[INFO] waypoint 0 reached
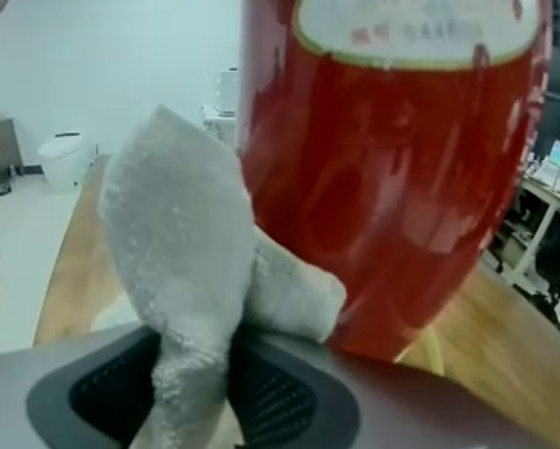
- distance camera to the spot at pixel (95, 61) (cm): 136.7
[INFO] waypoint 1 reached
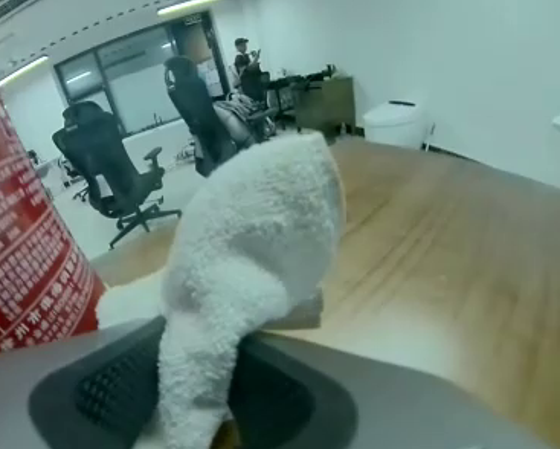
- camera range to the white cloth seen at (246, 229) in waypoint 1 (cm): 7.1
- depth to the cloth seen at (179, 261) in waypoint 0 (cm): 7.5
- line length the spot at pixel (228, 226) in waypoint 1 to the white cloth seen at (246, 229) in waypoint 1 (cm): 0.6
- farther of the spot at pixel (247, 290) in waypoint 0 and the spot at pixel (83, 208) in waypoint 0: spot at pixel (83, 208) in waypoint 0
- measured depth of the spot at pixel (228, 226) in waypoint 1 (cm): 7.1
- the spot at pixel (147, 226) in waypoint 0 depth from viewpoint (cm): 6.8
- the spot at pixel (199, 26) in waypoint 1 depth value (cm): 328.9
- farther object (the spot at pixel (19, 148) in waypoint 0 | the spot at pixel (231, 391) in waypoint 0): spot at pixel (19, 148) in waypoint 0
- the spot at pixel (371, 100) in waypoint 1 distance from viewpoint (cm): 247.7
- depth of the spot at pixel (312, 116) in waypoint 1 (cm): 296.1
